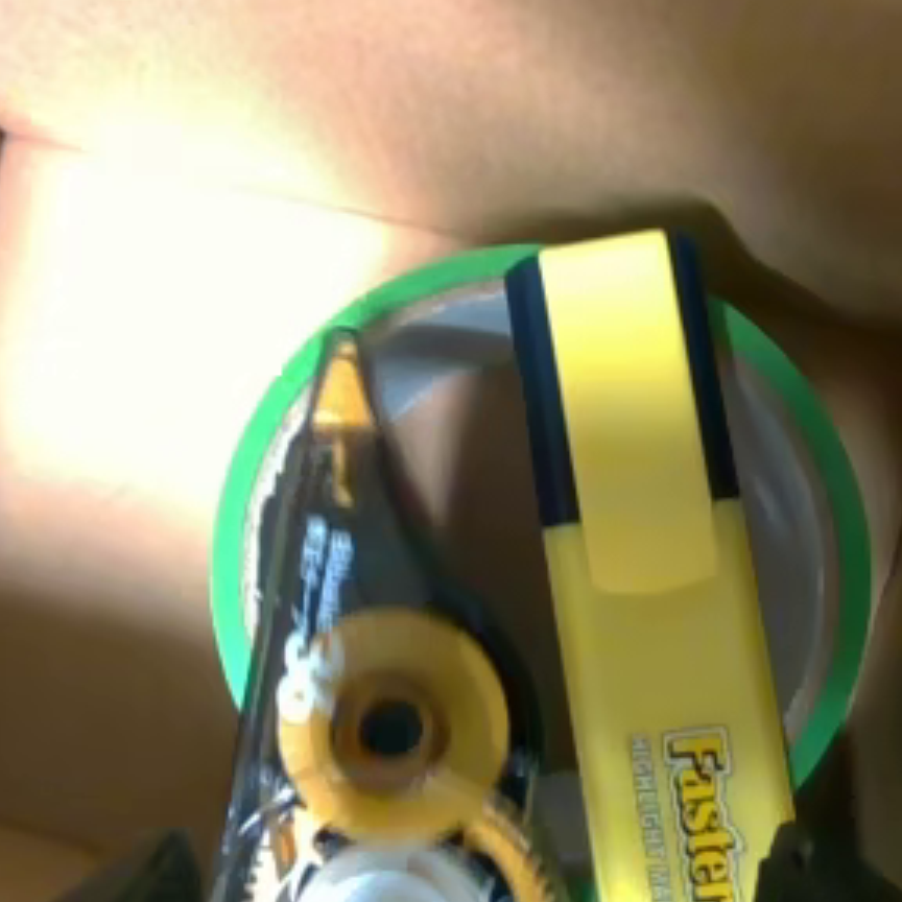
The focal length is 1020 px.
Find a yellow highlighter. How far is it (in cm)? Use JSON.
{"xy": [687, 790], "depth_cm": 11.9}
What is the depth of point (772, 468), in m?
0.133
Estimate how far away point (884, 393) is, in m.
0.180
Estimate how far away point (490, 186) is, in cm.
15.3
